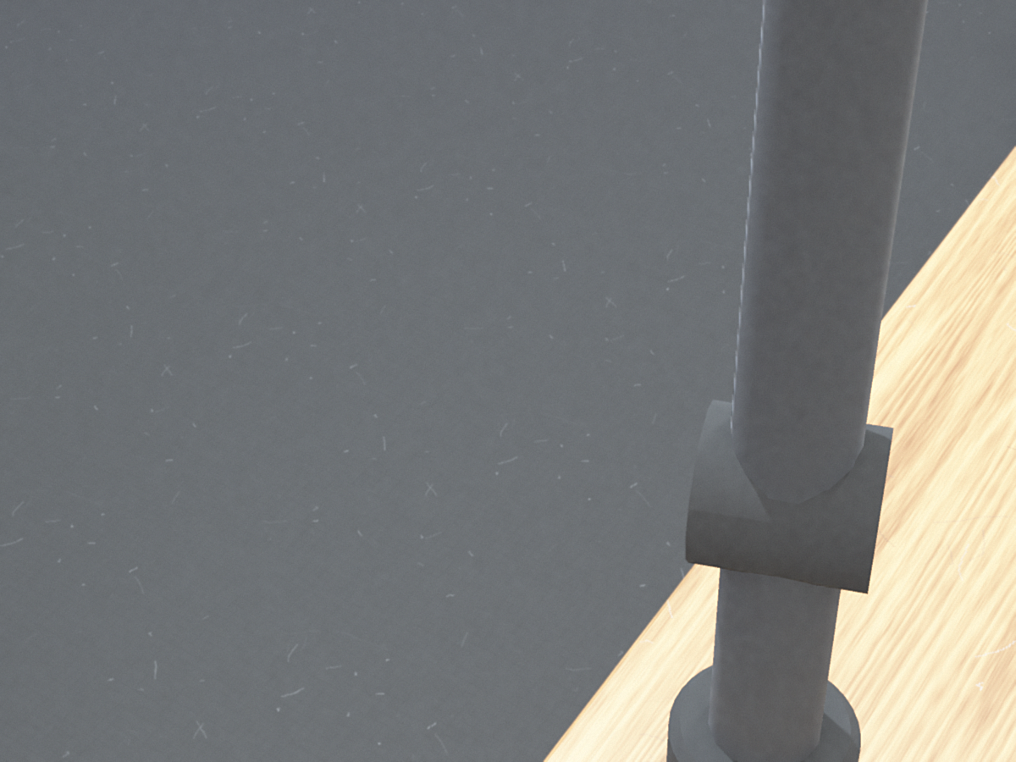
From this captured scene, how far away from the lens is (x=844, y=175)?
44.3 centimetres

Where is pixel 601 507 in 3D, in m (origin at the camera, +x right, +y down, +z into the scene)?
(0.104, 0.140, 1.932)

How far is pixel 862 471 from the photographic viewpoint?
1.698 feet

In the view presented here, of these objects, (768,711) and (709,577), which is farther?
(709,577)

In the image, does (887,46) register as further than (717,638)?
No

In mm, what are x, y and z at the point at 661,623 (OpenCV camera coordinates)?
(62, 97, 701)

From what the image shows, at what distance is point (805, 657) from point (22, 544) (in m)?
1.491

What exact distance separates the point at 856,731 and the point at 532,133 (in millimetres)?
1946

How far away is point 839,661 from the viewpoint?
68.3 centimetres

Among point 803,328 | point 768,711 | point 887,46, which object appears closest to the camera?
point 887,46

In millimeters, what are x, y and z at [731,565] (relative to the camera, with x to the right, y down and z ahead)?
(69, 57, 536)

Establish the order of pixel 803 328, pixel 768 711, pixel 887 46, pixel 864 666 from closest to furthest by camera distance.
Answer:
pixel 887 46 → pixel 803 328 → pixel 768 711 → pixel 864 666

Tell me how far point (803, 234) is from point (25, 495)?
1.647m

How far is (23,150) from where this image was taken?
250.6 centimetres

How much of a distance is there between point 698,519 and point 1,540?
153.0 cm

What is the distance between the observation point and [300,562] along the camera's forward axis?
188.3 centimetres

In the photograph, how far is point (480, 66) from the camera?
2643 millimetres

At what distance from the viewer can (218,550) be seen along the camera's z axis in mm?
1900

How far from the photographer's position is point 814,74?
427 mm

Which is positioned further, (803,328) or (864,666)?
(864,666)

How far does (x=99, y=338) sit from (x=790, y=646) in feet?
5.686

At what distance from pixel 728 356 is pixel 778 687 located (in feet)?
5.116

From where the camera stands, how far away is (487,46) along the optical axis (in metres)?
2.686
